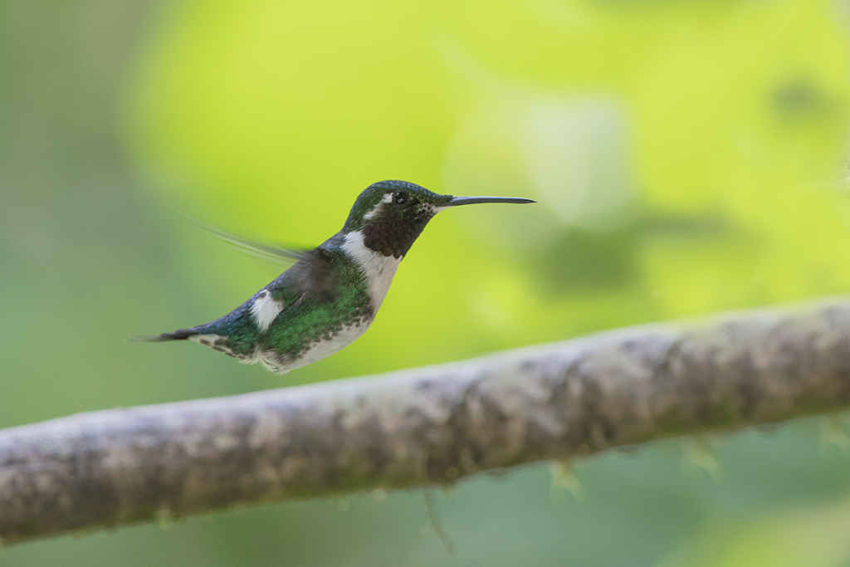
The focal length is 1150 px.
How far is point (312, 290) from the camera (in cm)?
20.4
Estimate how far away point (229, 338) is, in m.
0.209
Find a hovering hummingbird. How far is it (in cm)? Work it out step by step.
Position in the image: (326, 283)
Endpoints: (149, 341), (520, 198)
Size in the image = √((520 − 149)² + (341 − 198)²) = 398 px
Actual size ≈ 7.0 cm
Depth = focal length × actual size ÷ size in the image = 1150 × 7.0 ÷ 398 = 20.2 cm
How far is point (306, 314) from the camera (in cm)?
20.2
